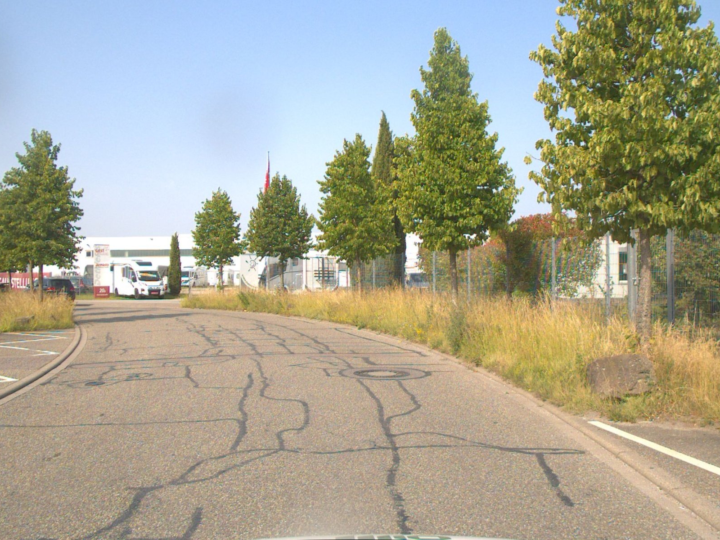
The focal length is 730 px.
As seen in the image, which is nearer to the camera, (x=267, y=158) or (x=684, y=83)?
(x=684, y=83)

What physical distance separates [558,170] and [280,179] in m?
23.3

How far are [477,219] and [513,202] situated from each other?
141 centimetres

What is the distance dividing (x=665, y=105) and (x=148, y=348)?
10973mm

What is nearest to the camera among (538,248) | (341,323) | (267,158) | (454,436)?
(454,436)

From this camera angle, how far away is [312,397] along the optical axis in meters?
8.73

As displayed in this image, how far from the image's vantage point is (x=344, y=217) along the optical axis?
23571 millimetres

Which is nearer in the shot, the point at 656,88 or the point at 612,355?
the point at 656,88

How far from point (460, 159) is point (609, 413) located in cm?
879

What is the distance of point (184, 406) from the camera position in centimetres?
833

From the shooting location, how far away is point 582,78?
9.01 metres

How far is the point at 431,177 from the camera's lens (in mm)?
15527

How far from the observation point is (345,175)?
2350 cm

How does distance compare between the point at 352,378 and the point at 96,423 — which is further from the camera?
the point at 352,378

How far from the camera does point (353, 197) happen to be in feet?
78.1

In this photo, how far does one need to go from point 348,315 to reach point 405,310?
11.4 feet

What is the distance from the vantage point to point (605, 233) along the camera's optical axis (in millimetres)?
9490

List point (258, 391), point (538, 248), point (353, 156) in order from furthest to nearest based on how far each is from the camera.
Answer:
point (353, 156), point (538, 248), point (258, 391)

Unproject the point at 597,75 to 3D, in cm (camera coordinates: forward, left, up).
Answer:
(847, -277, 216)

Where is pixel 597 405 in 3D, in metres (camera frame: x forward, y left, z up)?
(7.73, -2.52, -1.37)

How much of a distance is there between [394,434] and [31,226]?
18949mm

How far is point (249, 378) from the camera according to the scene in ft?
34.0

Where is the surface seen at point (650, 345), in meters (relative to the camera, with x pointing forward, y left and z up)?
(8.74, -3.48, -0.87)
